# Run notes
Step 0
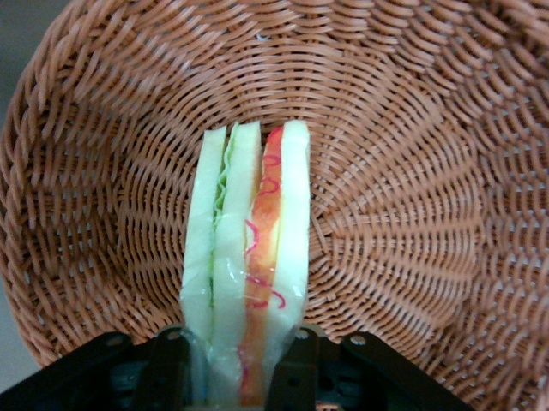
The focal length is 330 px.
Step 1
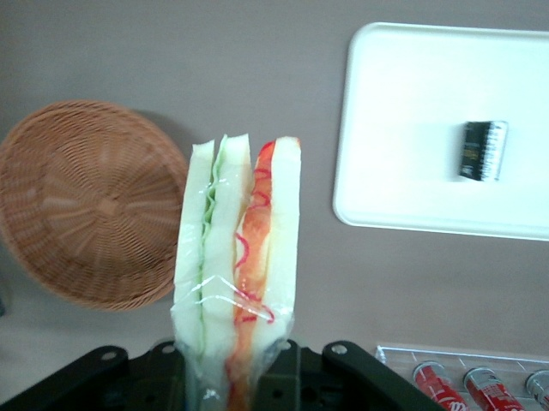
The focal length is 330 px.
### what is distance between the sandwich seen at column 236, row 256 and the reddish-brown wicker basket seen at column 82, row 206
45.5 centimeters

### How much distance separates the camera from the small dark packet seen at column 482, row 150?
40.6 centimeters

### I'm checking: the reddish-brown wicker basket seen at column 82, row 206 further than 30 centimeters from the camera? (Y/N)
Y

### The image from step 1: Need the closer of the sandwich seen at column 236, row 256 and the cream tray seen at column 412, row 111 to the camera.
The sandwich

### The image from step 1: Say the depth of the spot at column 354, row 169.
46.7 centimeters

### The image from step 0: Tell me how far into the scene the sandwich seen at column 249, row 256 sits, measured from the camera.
12.4 centimeters

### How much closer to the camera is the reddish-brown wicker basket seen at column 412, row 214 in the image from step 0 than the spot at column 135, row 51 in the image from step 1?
26.3 centimeters

